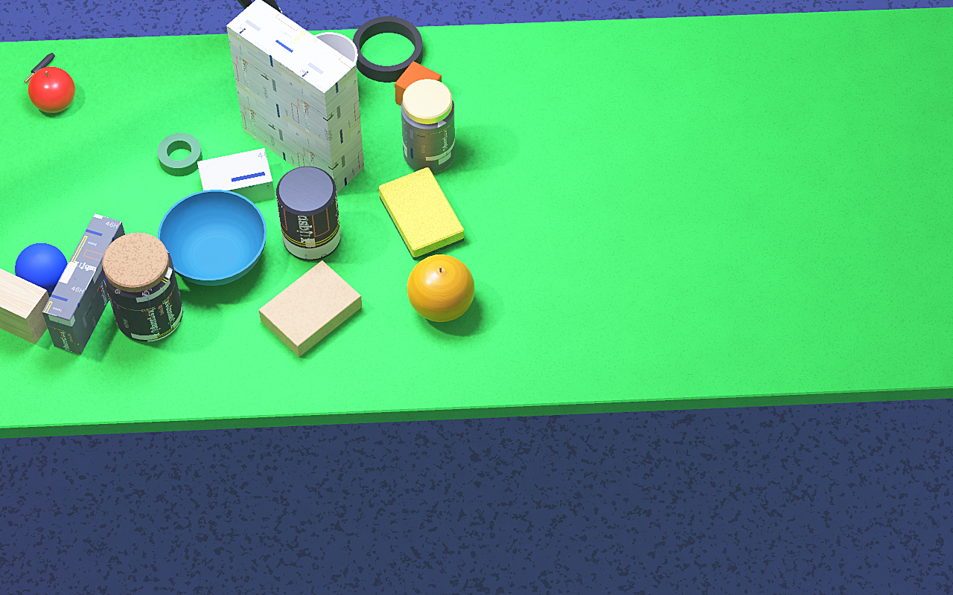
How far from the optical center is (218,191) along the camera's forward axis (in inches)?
99.26

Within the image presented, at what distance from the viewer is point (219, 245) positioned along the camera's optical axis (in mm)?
2536

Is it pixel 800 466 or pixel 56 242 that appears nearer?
pixel 56 242

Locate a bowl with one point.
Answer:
(213,236)

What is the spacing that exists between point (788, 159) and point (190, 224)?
77.9cm

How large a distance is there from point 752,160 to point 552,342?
38.3 cm

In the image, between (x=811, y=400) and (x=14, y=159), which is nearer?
(x=811, y=400)

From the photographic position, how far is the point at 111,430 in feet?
7.948

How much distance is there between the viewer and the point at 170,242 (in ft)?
8.245

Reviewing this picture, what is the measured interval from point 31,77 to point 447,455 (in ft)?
3.024

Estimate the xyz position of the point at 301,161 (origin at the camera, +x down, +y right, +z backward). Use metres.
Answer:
(-0.176, -0.225, -2.574)

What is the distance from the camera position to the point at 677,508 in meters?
3.096

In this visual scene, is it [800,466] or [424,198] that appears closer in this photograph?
[424,198]

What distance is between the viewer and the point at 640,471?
3130mm

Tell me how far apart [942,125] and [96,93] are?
112.2 centimetres

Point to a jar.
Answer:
(142,287)

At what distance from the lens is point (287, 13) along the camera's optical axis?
3.610m

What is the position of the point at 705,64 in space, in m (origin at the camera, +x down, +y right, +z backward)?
(-0.314, 0.308, -2.694)

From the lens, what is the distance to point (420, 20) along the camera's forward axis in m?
3.602
